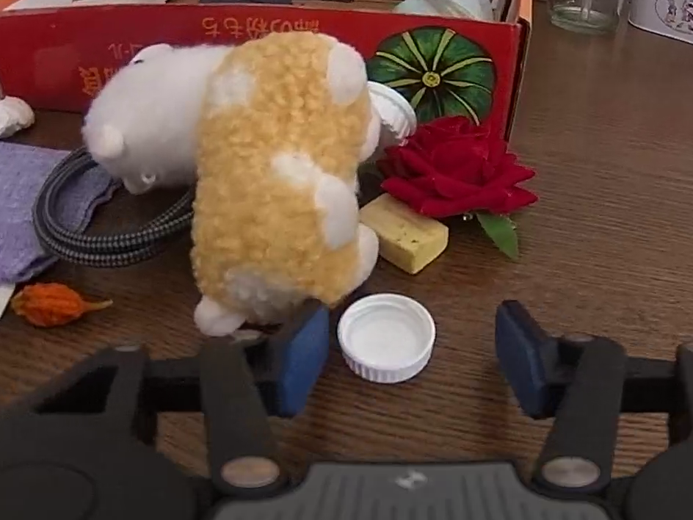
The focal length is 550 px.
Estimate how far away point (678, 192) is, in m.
0.248
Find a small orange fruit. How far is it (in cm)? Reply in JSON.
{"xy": [48, 305], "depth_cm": 16.0}
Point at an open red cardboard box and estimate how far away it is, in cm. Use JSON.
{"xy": [45, 57], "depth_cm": 26.1}
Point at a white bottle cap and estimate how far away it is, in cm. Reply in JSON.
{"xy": [386, 338], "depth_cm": 16.8}
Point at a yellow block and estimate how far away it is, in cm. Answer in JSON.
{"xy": [404, 233], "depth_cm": 19.9}
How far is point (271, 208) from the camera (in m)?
0.150
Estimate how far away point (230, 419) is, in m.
0.067
